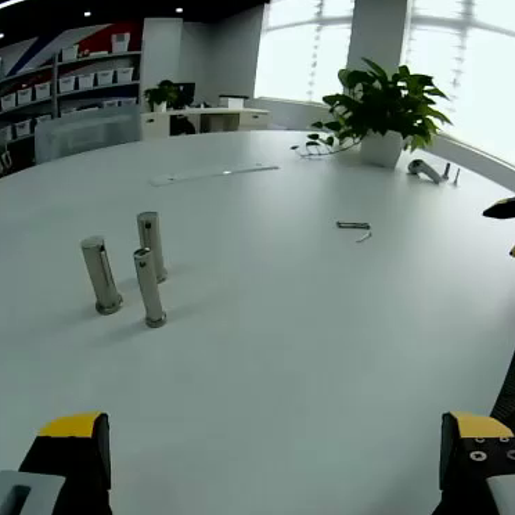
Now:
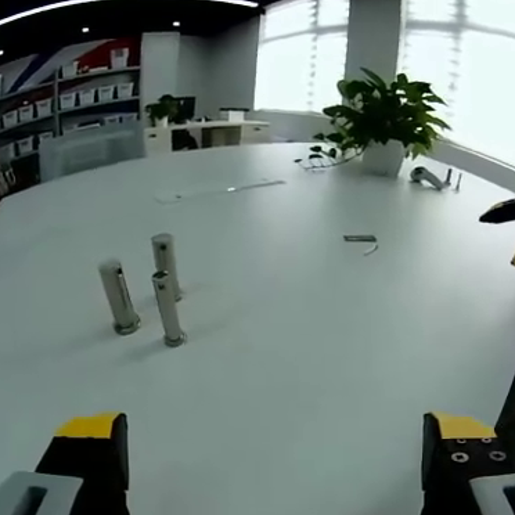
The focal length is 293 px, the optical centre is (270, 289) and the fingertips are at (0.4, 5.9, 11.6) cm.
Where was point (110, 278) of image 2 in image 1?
[92, 256]
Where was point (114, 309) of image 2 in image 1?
[96, 288]
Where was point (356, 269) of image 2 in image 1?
[350, 257]
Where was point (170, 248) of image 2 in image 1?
[155, 226]
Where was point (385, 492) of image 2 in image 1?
[386, 487]
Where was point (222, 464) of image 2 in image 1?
[203, 450]
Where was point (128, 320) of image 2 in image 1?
[110, 299]
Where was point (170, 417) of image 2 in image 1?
[151, 400]
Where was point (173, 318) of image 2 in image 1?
[155, 298]
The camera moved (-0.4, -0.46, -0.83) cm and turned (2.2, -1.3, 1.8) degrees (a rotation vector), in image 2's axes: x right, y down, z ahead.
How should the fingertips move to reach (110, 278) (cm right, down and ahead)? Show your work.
Match in image 1: (92, 256)
Lens distortion: too large to triangulate
Depth ≈ 20.3 cm
Right of the camera ≈ -12.5 cm
Down from the camera ≈ -0.8 cm
Offset = (right, down, depth) − fingertips = (-12.5, -0.8, 20.3) − (0.4, 5.9, 11.6) = (-12.9, -6.7, 8.7) cm
Between the fingers? no
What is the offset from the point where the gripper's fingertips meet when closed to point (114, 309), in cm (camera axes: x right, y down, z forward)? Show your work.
Match in image 1: (96, 288)
Lens distortion: too large to triangulate
Depth ≈ 22.0 cm
Right of the camera ≈ -13.1 cm
Down from the camera ≈ 1.6 cm
Offset = (right, down, depth) − fingertips = (-13.1, 1.6, 22.0) − (0.4, 5.9, 11.6) = (-13.5, -4.3, 10.4) cm
Between the fingers? no
